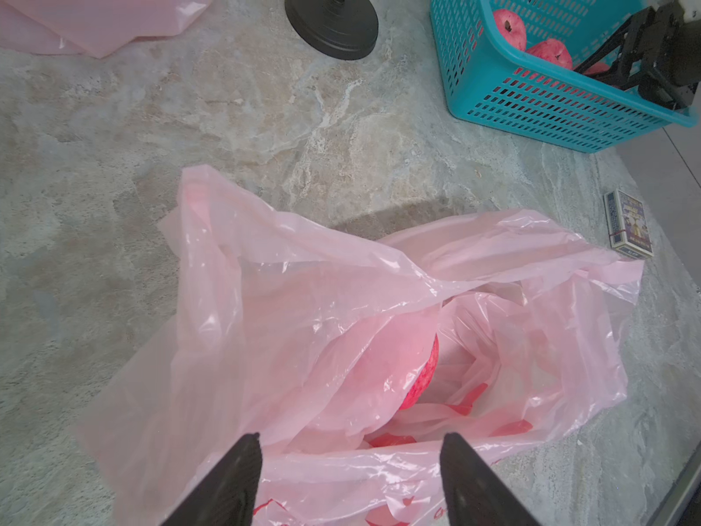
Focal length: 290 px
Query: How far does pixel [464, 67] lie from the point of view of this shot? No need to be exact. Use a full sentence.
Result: The picture puts pixel [464, 67] at a depth of 34 cm.
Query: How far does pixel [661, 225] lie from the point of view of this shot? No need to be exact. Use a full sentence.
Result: The picture puts pixel [661, 225] at a depth of 48 cm.
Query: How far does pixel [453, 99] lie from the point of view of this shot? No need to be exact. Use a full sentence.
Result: The picture puts pixel [453, 99] at a depth of 36 cm.
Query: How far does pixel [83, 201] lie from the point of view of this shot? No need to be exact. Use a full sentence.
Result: The picture puts pixel [83, 201] at a depth of 21 cm.
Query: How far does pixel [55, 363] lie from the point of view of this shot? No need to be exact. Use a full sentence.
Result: The picture puts pixel [55, 363] at a depth of 18 cm.
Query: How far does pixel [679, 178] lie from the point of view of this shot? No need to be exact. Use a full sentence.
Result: The picture puts pixel [679, 178] at a depth of 47 cm.
